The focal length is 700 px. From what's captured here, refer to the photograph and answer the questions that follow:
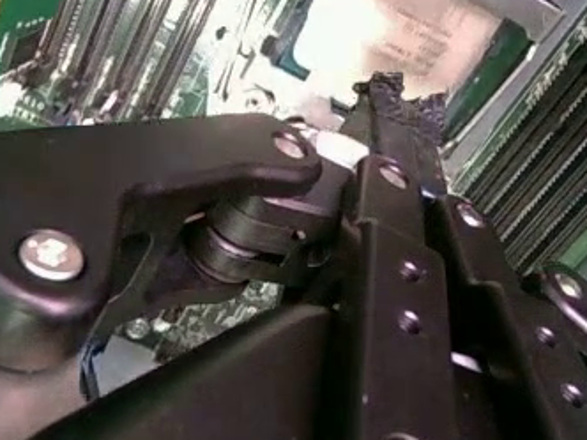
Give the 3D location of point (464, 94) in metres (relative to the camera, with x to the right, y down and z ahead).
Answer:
(0.046, -0.034, 0.185)

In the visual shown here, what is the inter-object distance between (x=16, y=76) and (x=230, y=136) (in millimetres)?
93

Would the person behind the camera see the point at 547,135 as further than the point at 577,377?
Yes

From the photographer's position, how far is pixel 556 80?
18.2 cm

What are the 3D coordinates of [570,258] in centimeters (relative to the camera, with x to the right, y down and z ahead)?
(8.6, 1.2, 21.4)

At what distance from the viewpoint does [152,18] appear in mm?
179

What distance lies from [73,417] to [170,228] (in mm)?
40

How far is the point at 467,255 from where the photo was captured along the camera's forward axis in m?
0.11

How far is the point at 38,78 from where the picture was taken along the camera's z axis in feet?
0.61

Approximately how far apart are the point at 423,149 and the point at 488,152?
58 millimetres

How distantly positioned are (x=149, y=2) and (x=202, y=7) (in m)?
0.01

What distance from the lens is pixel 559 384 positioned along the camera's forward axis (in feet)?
0.28

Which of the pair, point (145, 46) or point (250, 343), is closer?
point (250, 343)

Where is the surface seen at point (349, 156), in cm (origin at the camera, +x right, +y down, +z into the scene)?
(1.1, -1.2, 13.4)

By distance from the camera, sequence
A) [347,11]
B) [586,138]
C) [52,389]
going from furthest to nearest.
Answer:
[586,138]
[347,11]
[52,389]

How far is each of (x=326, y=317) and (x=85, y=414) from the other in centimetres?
3.3

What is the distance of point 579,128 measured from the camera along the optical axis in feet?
0.62

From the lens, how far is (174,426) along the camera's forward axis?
65 millimetres

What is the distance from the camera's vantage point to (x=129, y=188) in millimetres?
87

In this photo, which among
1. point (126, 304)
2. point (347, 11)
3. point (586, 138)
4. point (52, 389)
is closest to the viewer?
point (52, 389)

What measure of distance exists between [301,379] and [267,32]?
0.12 meters

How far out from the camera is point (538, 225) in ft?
0.68

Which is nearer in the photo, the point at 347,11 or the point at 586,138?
the point at 347,11
